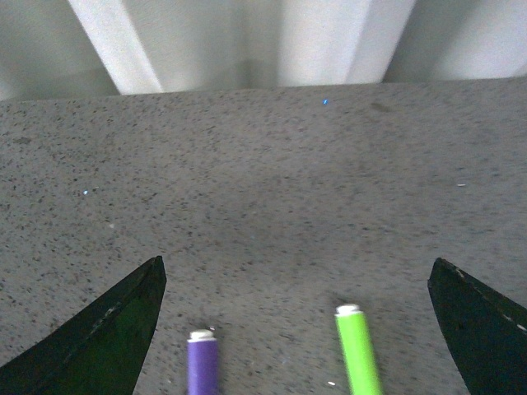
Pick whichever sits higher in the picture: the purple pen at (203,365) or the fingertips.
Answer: In the picture, the fingertips appear higher than the purple pen at (203,365).
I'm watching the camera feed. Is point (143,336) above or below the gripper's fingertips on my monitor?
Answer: In the 2D image, point (143,336) is below the gripper's fingertips.
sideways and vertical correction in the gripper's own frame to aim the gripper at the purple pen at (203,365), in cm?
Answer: Shift 4.2 cm left and 10.0 cm down.
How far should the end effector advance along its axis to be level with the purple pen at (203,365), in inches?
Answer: Approx. 1.3 in.
